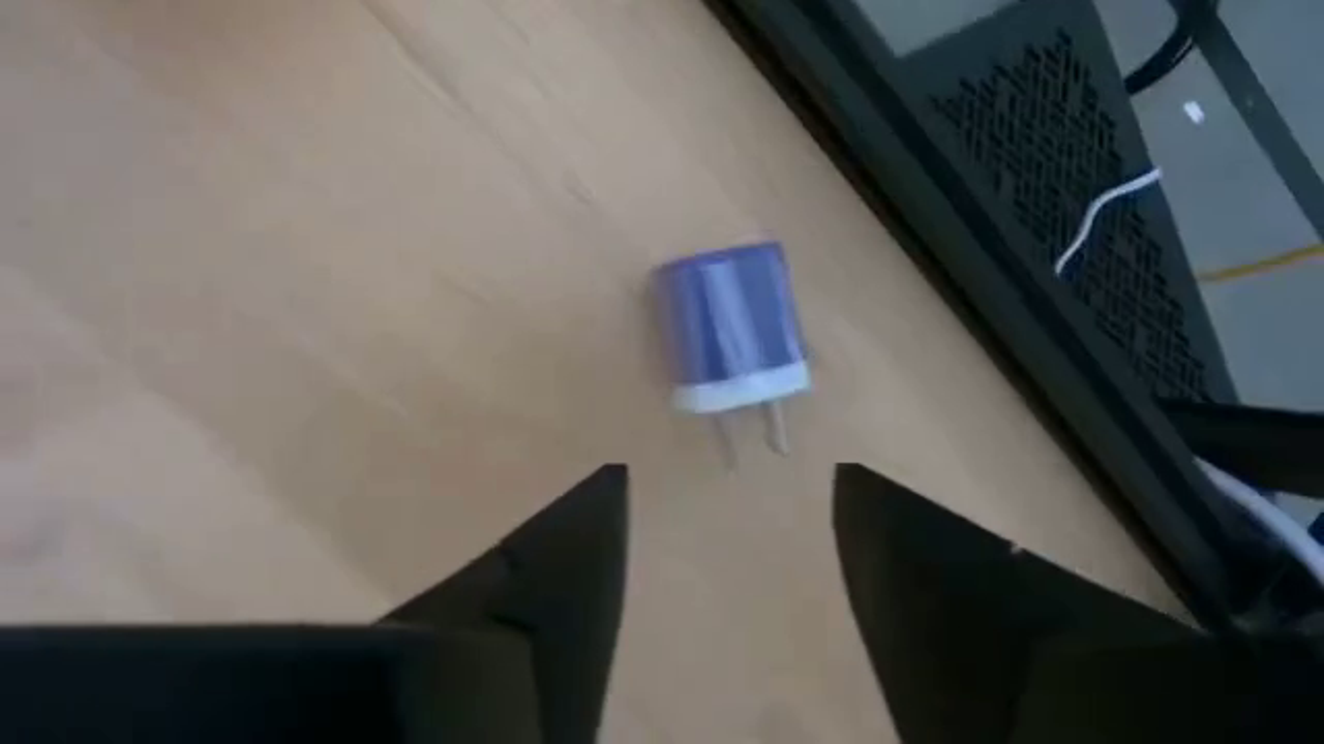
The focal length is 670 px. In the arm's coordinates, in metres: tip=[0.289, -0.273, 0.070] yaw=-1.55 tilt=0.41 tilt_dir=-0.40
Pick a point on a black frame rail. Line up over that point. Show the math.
Black frame rail: pixel (973, 228)
Going straight down, the gripper lands at: (662, 445)
Gap right in the image ≈ 0.080 m
Gap up in the image ≈ 0.058 m
Image right, in the arm's axes = (cos(yaw), sin(yaw)) = (cos(-1.55), sin(-1.55)) = (0.021, -1.000)
Image up, in the arm's axes = (-sin(yaw), cos(yaw)) = (1.000, 0.021)
Move = gap right × image right + gap up × image up = 0.080 × (0.021, -1.000) + 0.058 × (1.000, 0.021) = (0.060, -0.079) m
Target = tip + move = (0.289, -0.273) + (0.060, -0.079) = (0.349, -0.352) m
Length of the move = √(0.060² + (-0.079)²) = 0.099 m
Lined up already (within 0.02 m)? 0.099 ≥ 0.02, so no
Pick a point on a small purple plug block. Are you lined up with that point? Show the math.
Small purple plug block: pixel (729, 327)
Going straight down, the gripper lands at: (662, 445)
Gap right in the image ≈ 0.011 m
Gap up in the image ≈ 0.029 m
Image right, in the arm's axes = (cos(yaw), sin(yaw)) = (cos(-1.55), sin(-1.55)) = (0.021, -1.000)
Image up, in the arm's axes = (-sin(yaw), cos(yaw)) = (1.000, 0.021)
Move = gap right × image right + gap up × image up = 0.011 × (0.021, -1.000) + 0.029 × (1.000, 0.021) = (0.029, -0.010) m
Target = tip + move = (0.289, -0.273) + (0.029, -0.010) = (0.318, -0.283) m
Length of the move = √(0.029² + (-0.010)²) = 0.031 m
Lined up (within 0.02 m)? 0.031 ≥ 0.02, so no
